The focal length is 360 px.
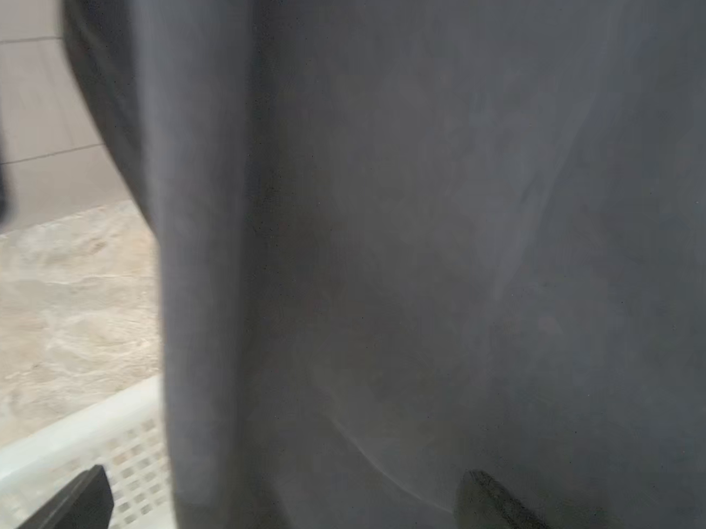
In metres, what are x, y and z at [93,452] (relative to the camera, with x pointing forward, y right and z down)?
(0.180, -0.148, 0.101)

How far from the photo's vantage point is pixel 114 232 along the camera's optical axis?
0.413 metres

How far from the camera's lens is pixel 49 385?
0.907 ft

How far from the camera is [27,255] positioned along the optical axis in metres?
0.362

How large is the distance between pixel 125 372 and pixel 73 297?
0.113m

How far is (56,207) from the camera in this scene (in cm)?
45.8

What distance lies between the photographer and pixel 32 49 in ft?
1.197

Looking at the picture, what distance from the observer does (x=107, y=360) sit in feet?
1.000

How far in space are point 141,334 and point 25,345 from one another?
0.352 ft

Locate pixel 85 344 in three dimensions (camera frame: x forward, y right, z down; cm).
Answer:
(30.9, -26.0, 7.2)

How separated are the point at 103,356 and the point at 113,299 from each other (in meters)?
0.067

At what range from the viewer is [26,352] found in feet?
0.949

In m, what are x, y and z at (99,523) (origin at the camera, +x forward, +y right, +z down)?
(0.077, -0.062, 0.060)

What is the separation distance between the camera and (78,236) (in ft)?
1.301

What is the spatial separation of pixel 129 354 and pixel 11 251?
0.702 ft

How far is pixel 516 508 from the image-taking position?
0.270 ft
